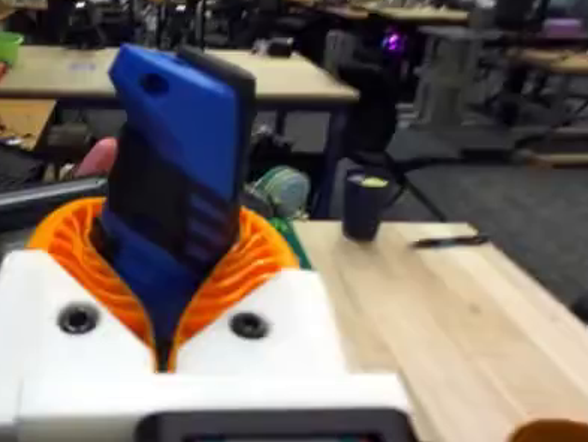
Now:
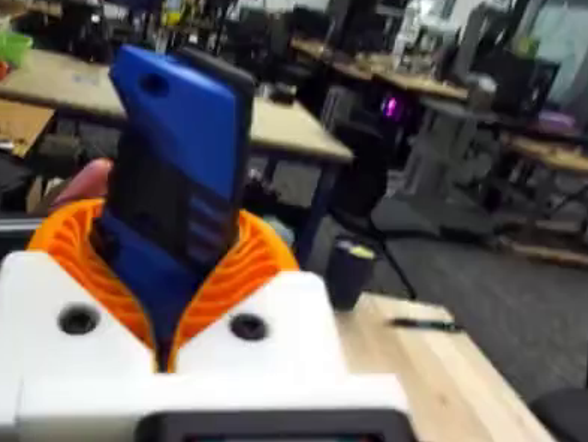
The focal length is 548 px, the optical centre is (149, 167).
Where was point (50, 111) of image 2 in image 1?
[51, 103]
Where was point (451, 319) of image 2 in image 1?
[475, 233]
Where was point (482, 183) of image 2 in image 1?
[496, 100]
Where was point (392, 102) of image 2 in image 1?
[394, 36]
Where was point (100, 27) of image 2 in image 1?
[88, 13]
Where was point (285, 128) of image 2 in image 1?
[287, 79]
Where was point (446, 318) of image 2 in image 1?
[471, 233]
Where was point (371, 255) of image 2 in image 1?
[385, 184]
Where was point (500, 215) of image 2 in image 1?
[519, 128]
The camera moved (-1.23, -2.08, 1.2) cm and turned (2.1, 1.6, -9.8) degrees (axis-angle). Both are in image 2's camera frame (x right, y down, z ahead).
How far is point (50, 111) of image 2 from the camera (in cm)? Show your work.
In image 1: (51, 103)
Lens distortion: small
Without the rotation = (51, 103) rotated by (-2.1, -1.6, 9.8) degrees = (46, 106)
Shift in y = 106 - 111 = -5 px, too small to triangulate
Depth: about 186.8 cm
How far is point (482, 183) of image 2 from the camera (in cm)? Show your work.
In image 1: (496, 100)
Lens distortion: small
Without the rotation = (496, 100) rotated by (-2.1, -1.6, 9.8) degrees = (479, 179)
Shift in y = 179 - 183 = -4 px, too small to triangulate
Depth: about 386.5 cm
